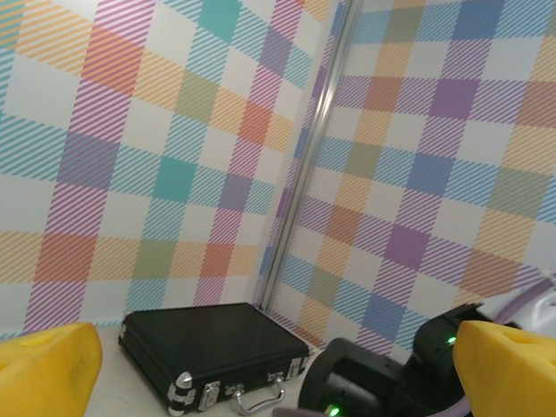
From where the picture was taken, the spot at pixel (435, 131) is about 31.9 inches away.
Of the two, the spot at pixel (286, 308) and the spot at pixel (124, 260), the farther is the spot at pixel (286, 308).
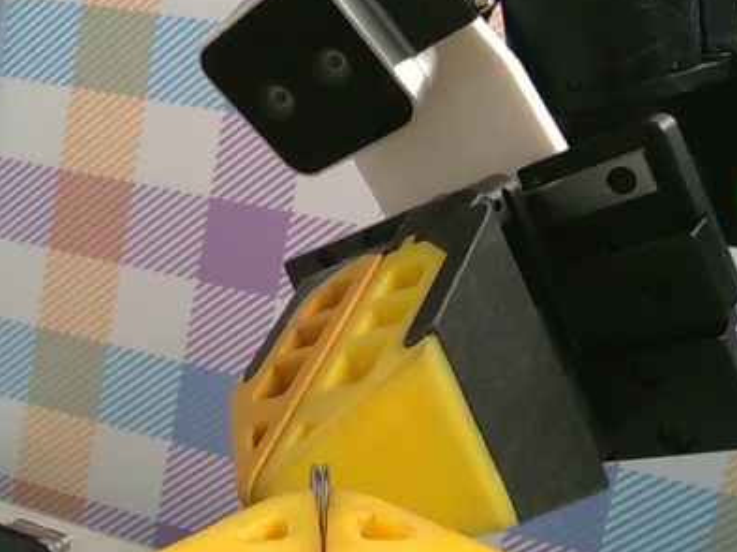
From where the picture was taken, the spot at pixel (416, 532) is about 3.1 inches away.
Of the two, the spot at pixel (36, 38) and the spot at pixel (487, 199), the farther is the spot at pixel (36, 38).
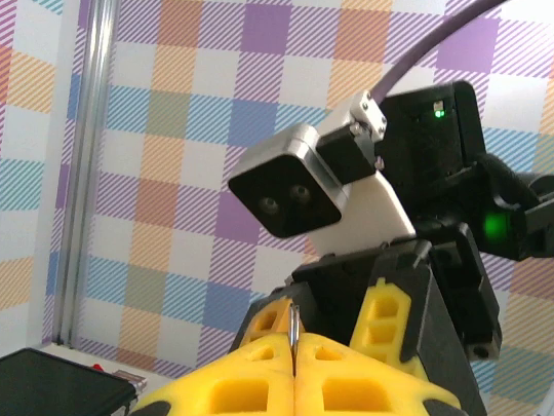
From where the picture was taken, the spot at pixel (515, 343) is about 25.6 inches away.
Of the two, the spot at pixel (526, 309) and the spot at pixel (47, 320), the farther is the spot at pixel (47, 320).
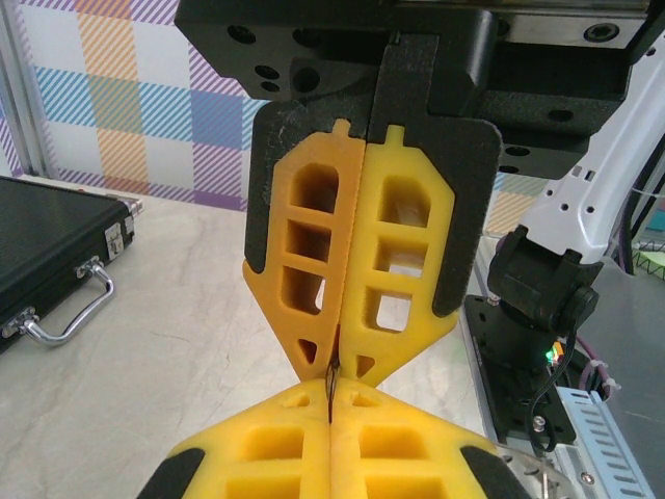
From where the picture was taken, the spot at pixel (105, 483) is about 11.2 inches away.
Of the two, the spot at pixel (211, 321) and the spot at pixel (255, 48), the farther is the spot at pixel (211, 321).
